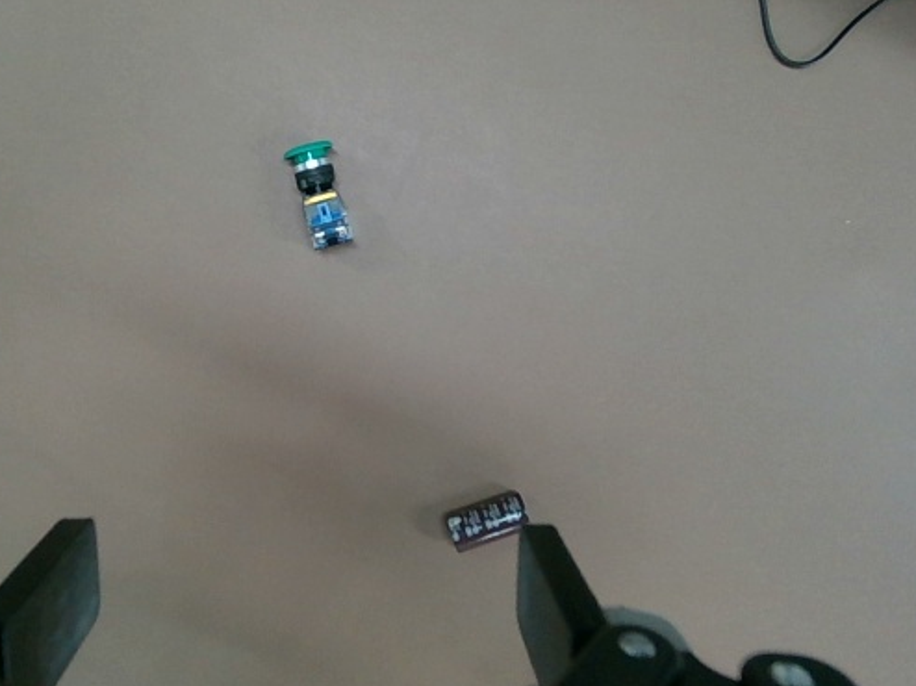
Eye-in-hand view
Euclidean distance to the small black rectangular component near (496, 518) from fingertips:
42.4cm.
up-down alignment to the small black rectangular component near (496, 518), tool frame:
Down 16.8cm.
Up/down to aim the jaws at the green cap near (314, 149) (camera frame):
Up.
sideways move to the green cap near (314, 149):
Left 2.1cm.
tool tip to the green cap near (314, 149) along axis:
38.7cm.
